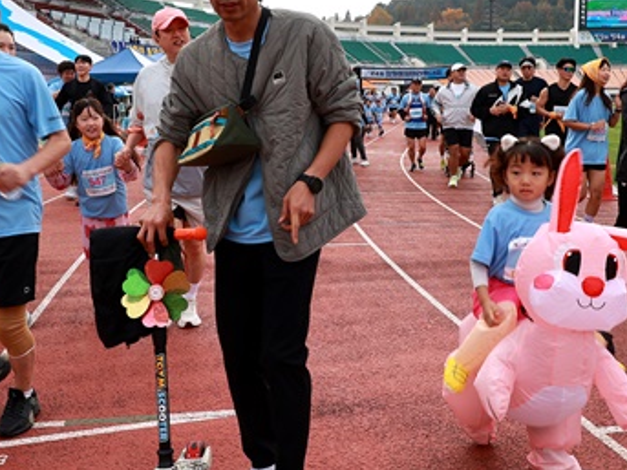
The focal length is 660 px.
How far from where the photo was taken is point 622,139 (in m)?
5.56

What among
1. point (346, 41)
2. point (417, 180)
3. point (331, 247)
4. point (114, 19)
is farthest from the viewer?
point (346, 41)

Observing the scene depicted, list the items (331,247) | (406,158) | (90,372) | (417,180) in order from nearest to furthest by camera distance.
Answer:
(90,372) → (331,247) → (417,180) → (406,158)

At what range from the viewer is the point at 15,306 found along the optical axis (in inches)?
123

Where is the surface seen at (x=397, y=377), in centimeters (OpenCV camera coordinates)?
(49, 83, 397)

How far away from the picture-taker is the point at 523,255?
2.49 meters

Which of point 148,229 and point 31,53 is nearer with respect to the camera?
point 148,229

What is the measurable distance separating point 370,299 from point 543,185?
2736 mm

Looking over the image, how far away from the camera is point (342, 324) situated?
4.97 m

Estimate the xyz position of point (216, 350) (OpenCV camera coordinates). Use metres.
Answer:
(-0.64, 0.75, 4.39)

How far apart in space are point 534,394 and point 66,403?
2457 mm

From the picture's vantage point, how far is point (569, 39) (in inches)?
2940

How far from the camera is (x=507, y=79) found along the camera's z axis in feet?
32.4

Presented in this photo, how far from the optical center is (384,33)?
248ft

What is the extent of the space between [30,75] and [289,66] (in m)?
1.55

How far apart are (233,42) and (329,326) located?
2.98 metres

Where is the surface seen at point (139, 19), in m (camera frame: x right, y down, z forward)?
(-13.84, -17.20, 51.42)

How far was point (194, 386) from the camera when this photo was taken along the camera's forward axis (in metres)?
3.82

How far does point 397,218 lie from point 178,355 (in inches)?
212

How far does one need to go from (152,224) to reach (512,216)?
158 centimetres

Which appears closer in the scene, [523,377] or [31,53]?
[523,377]

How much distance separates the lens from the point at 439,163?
16.1 metres

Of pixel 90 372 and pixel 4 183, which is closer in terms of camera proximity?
pixel 4 183
